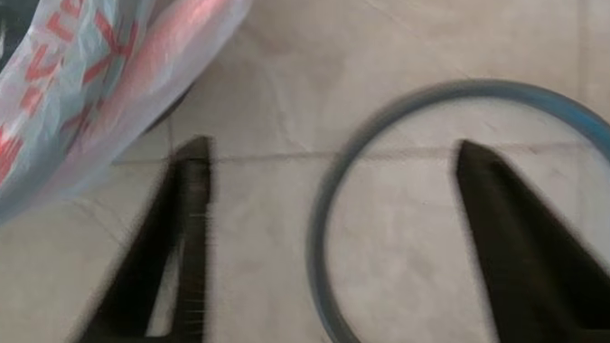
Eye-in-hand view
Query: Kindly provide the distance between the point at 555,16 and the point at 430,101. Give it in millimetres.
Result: 105
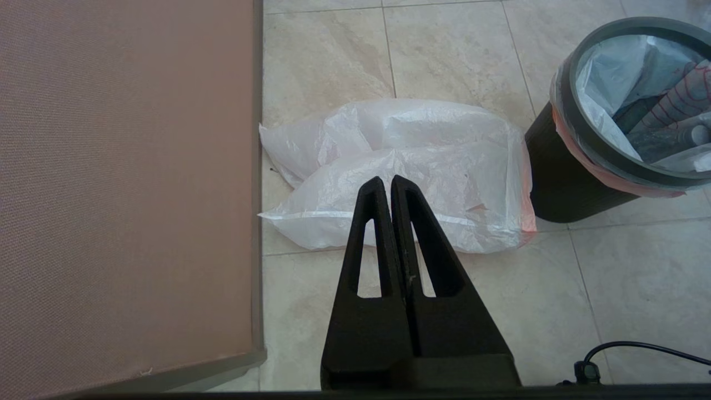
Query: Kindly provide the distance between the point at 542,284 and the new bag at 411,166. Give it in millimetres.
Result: 343
